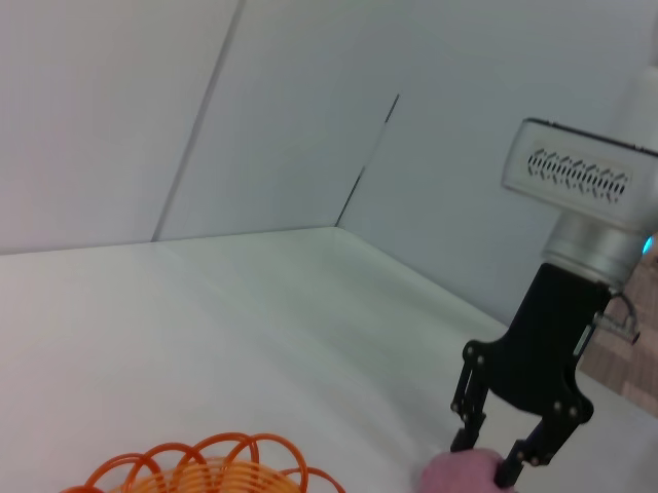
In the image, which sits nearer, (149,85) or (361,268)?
(149,85)

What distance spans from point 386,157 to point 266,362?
0.465 metres

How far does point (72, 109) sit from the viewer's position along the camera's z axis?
46.1cm

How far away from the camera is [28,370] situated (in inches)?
14.69

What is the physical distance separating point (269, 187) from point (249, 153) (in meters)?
0.074

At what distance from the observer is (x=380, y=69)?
0.788m

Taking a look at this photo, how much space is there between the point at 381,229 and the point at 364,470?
0.517m

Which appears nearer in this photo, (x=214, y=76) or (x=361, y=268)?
(x=214, y=76)

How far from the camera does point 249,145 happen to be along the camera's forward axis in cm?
65.1

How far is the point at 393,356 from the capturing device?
23.58 inches

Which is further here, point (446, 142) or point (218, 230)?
point (446, 142)

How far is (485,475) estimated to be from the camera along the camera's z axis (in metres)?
0.393

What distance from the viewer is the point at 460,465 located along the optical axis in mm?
402

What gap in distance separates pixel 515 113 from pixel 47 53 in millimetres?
570

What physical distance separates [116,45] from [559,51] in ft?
1.769

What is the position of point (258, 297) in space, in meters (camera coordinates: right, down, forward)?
(-0.060, 0.046, 0.594)

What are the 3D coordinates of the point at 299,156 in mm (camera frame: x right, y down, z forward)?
(-27, -110, 742)

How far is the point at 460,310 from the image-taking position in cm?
81.5

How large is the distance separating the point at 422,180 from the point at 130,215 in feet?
1.428

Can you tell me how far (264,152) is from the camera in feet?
2.232

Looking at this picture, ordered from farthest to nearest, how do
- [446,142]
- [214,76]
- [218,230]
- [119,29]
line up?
1. [446,142]
2. [218,230]
3. [214,76]
4. [119,29]

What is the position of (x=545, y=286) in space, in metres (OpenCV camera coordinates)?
(0.130, 0.022, 0.368)

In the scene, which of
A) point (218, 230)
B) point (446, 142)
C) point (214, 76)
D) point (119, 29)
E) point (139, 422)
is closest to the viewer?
point (139, 422)
